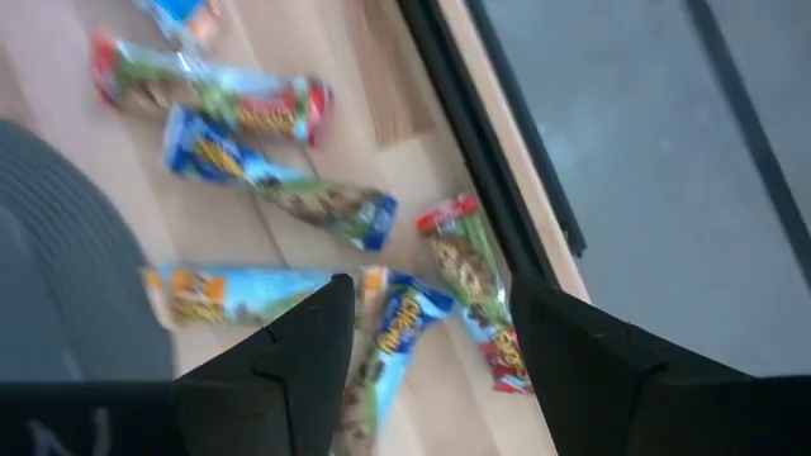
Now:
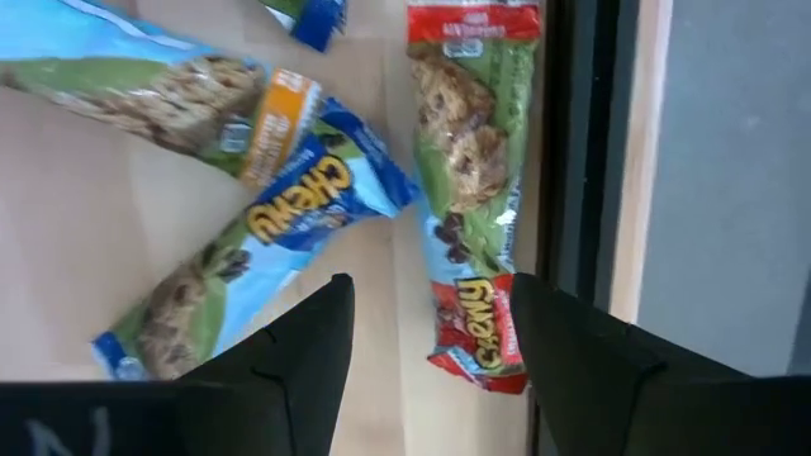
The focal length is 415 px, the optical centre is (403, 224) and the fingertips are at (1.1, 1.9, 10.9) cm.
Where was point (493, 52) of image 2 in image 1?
[461, 222]
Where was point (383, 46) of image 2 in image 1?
[407, 238]
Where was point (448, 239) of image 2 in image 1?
[476, 317]
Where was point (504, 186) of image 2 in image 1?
[493, 279]
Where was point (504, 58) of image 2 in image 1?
[467, 222]
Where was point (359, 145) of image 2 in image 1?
[415, 288]
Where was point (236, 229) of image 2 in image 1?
[374, 351]
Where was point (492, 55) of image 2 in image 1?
[461, 223]
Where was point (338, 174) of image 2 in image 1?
[412, 305]
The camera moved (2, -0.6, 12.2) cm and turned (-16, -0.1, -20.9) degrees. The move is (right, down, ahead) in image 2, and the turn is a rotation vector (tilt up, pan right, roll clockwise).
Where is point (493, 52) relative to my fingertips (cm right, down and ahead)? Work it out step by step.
Same point in image 1: (461, 222)
Lens distortion: small
Corrected for the turn = (461, 222) rotated by (16, 0.1, 20.9) degrees = (482, 128)
Shift in y = 128 - 52 = 76 px
Pixels from centre = 128 - 224 = -96 px
Depth = (focal length * move down - pixels from centre * move ahead) / shift = (415 * (-0.6) - (-96) * 12.2) / 76 = (-249 - (-1171.2)) / 76 = 922.2 / 76 = 12.1 cm
Right of the camera = (x - centre x) * depth / focal length = (493 - 403) * 12.1 / 415 = 2.6 cm
Down from the camera = (y - centre y) * depth / focal length = (52 - 224) * 12.1 / 415 = -5.0 cm
From the fingertips = (right, down, depth) - fingertips = (2.6, -5.0, 12.1) - (1.1, 1.9, 10.9) = (1.5, -6.9, 1.2) cm
Between the fingers? no
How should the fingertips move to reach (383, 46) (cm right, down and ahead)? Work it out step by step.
Same point in image 1: (407, 238)
Lens distortion: small
Corrected for the turn = (407, 238) rotated by (16, 0.1, 20.9) degrees = (424, 123)
Shift in y = 123 - 46 = 77 px
Pixels from centre = 123 - 224 = -101 px
Depth = (focal length * move down - pixels from centre * move ahead) / shift = (415 * (-0.6) - (-101) * 12.2) / 77 = (-249 - (-1232.2)) / 77 = 983.2 / 77 = 12.8 cm
Right of the camera = (x - centre x) * depth / focal length = (383 - 403) * 12.8 / 415 = -0.6 cm
Down from the camera = (y - centre y) * depth / focal length = (46 - 224) * 12.8 / 415 = -5.5 cm
From the fingertips = (right, down, depth) - fingertips = (-0.6, -5.5, 12.8) - (1.1, 1.9, 10.9) = (-1.7, -7.4, 1.9) cm
Between the fingers? no
